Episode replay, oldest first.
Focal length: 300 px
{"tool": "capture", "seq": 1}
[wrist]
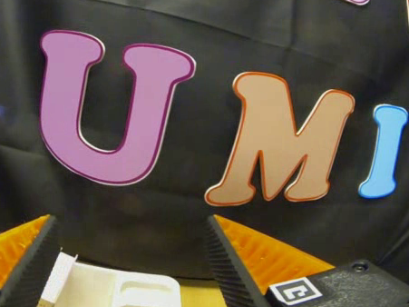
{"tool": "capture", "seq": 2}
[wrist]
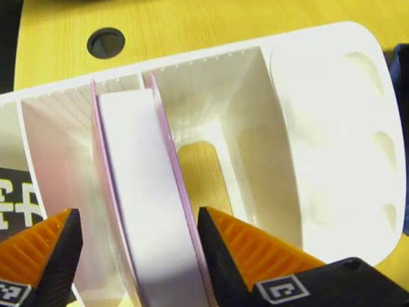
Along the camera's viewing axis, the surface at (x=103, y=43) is 0.358 metres out.
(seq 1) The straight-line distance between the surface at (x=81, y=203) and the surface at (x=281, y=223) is 0.412 metres.
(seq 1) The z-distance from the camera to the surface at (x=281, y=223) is 0.578 metres.
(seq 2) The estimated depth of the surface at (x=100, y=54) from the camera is 0.356 metres.
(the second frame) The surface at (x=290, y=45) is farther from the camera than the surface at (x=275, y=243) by 0.052 metres.
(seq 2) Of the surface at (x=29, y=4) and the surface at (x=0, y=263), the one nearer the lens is the surface at (x=0, y=263).
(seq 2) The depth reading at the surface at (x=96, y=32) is 0.355 metres.
